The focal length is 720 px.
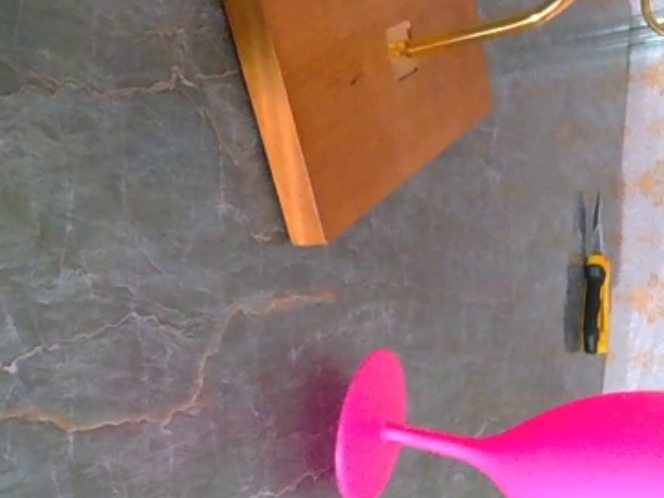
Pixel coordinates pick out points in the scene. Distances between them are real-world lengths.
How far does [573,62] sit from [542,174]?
0.482 ft

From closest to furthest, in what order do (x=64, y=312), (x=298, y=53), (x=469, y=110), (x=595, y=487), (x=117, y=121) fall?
1. (x=64, y=312)
2. (x=117, y=121)
3. (x=595, y=487)
4. (x=298, y=53)
5. (x=469, y=110)

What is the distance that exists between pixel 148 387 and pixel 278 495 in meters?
0.096

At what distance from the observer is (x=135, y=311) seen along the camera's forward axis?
24.5cm

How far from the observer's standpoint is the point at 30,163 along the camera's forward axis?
0.211 meters

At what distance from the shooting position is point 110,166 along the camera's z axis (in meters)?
0.238

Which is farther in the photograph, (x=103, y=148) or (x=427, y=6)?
(x=427, y=6)

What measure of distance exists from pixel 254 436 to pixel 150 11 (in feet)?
0.567

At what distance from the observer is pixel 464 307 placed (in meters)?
0.485

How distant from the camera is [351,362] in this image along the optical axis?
36.4cm

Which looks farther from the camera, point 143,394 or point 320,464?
point 320,464

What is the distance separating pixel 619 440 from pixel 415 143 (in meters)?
0.179

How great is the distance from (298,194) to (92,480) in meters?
0.142

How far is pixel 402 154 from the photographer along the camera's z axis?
0.369 meters

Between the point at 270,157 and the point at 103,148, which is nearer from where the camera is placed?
the point at 103,148

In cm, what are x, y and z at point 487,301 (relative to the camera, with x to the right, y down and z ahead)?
(10.9, 3.8, 52.0)

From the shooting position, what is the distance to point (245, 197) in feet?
0.973

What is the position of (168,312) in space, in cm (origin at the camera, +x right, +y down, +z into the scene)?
(-6.0, 2.3, 25.8)

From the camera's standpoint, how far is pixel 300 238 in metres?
0.314

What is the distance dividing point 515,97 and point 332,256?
0.936ft

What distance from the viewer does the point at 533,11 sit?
0.337 m

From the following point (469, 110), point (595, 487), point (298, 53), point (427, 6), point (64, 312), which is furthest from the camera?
point (469, 110)

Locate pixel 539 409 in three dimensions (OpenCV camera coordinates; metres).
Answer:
(0.173, 0.136, 0.615)
